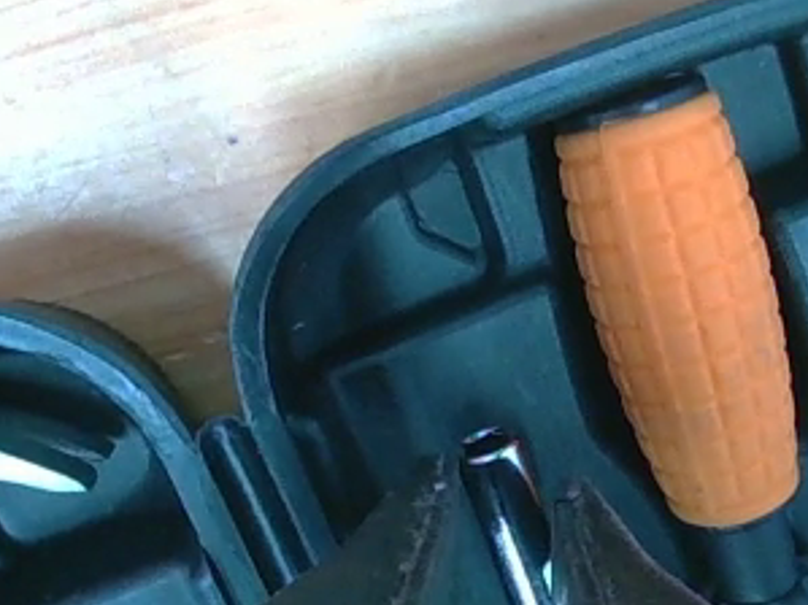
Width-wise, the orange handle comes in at 0.026 m.
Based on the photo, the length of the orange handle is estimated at 0.062 m.
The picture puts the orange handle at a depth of 0.141 m.
